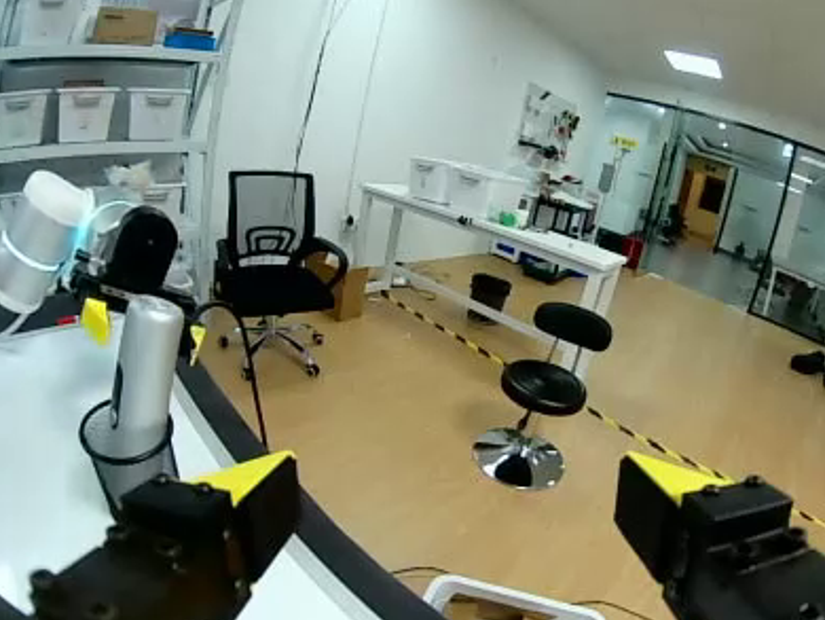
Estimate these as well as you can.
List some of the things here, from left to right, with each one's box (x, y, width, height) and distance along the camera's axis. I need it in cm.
cardboard box: [91, 6, 68, 41]; 131.8 cm
white storage box: [127, 87, 63, 53]; 148.6 cm
black office chair: [216, 171, 133, 206]; 175.4 cm
white table: [355, 184, 271, 195]; 184.6 cm
white storage box: [408, 157, 45, 48]; 235.6 cm
black trash can: [468, 273, 44, 51]; 280.1 cm
black office chair: [474, 303, 137, 188]; 166.7 cm

